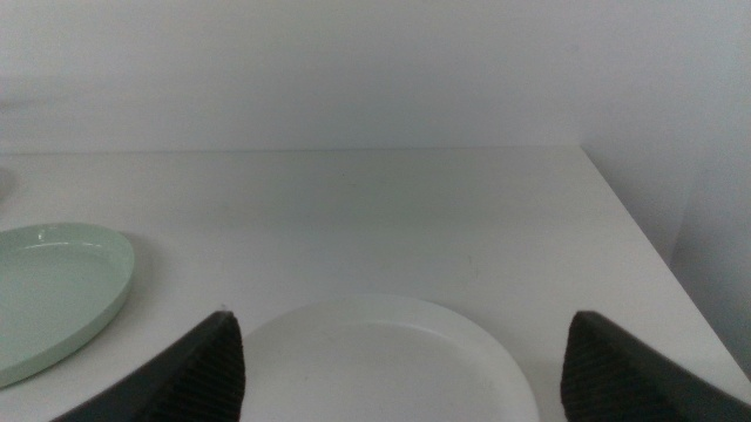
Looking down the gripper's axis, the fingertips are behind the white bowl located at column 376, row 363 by 17.4 cm.
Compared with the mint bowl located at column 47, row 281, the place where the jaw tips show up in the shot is lower.
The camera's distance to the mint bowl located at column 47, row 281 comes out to 41.7 cm.
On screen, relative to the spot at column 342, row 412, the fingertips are higher.
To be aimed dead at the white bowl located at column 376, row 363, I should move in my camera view down.
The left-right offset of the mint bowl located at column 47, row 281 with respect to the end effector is 26.3 cm to the left.
